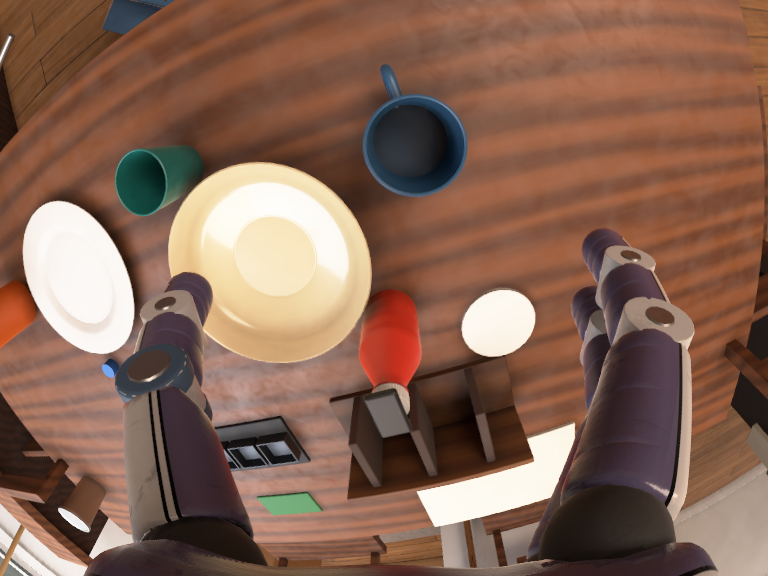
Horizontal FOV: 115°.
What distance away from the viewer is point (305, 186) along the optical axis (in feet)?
1.286

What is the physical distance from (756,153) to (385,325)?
628mm

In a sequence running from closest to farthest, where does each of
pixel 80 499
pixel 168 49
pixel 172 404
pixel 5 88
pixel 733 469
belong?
1. pixel 172 404
2. pixel 168 49
3. pixel 80 499
4. pixel 5 88
5. pixel 733 469

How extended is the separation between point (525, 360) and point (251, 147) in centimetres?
45.5

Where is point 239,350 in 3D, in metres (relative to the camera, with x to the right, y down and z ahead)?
(-0.180, 0.078, 0.449)

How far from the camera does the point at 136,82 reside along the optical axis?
357 mm

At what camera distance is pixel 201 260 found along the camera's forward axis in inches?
17.13

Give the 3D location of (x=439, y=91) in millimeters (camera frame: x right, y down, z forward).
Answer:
(60, -211, 371)

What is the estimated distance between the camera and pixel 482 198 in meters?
0.420

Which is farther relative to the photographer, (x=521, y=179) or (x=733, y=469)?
(x=733, y=469)

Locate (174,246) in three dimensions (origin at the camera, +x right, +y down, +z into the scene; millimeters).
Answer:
(-243, -48, 395)

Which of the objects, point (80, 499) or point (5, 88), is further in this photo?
point (5, 88)

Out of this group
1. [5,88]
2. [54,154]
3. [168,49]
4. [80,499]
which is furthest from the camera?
[5,88]

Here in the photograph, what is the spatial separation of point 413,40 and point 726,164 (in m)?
0.478

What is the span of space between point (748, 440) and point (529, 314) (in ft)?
5.899

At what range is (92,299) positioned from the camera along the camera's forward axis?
479mm

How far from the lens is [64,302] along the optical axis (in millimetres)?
483

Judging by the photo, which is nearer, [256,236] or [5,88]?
[256,236]

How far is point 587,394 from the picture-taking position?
91mm

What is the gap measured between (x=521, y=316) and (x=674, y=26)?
455mm

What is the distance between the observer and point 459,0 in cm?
32.5

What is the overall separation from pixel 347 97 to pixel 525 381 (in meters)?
0.452

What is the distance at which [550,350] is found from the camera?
0.506m
